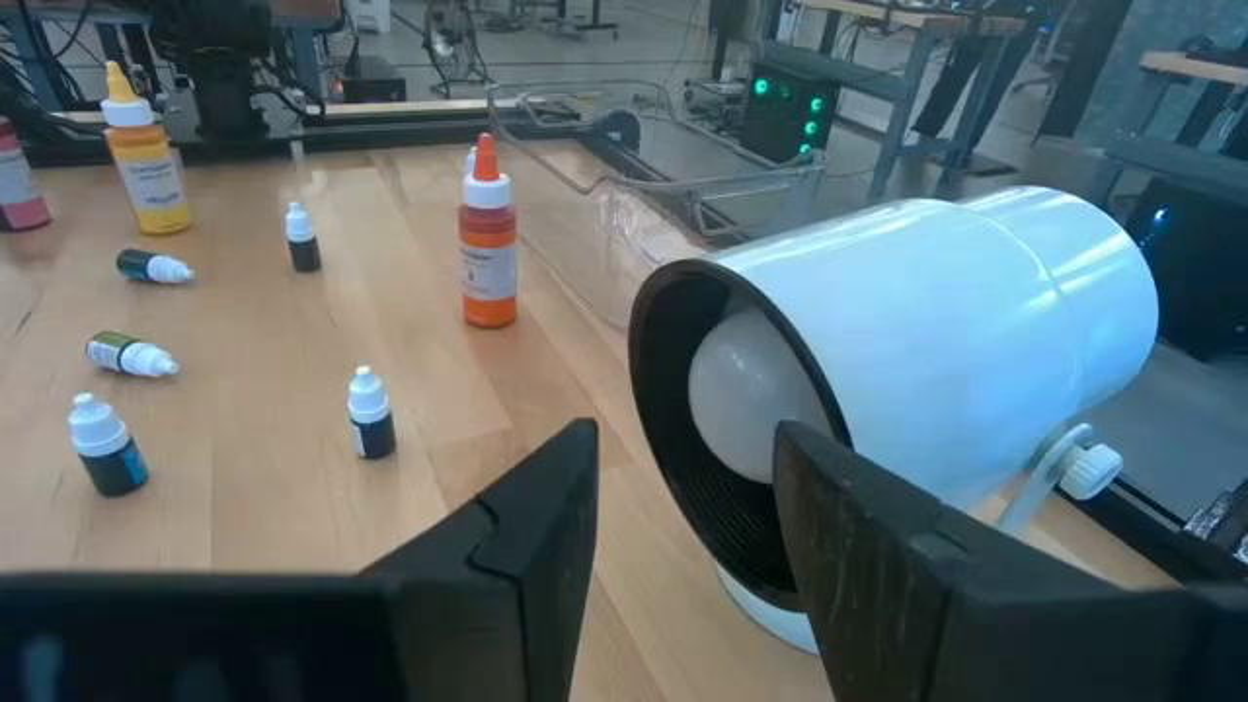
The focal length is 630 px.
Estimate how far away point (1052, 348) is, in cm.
17.5
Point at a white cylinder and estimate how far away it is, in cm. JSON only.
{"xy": [917, 332], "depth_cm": 15.7}
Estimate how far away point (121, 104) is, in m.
0.427
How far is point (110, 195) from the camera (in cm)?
51.6
